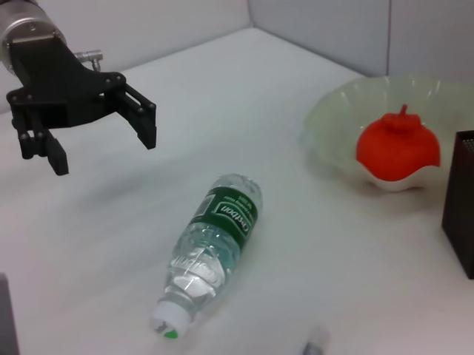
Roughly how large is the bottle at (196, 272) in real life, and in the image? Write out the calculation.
Actual span ≈ 17.4 cm
Edge pixels: (162, 333), (249, 179)
Apparent span = sqrt((249 - 162)^2 + (333 - 179)^2) = 177 px
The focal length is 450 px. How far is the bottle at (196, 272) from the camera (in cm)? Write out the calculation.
Depth = focal length * actual span / apparent span = 450 * 17.4 / 177 = 44.2 cm
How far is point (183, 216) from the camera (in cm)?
52.7
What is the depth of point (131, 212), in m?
0.547
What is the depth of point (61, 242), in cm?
52.4
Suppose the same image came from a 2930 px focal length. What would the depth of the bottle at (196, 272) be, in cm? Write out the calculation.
Depth = focal length * actual span / apparent span = 2930 * 17.4 / 177 = 288.0 cm
